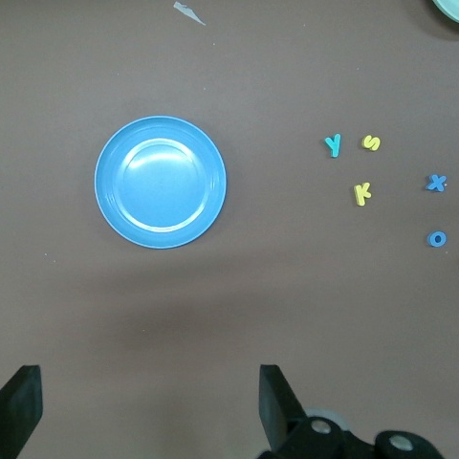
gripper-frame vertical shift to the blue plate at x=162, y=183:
up by 104 mm
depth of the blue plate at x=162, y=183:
570 mm
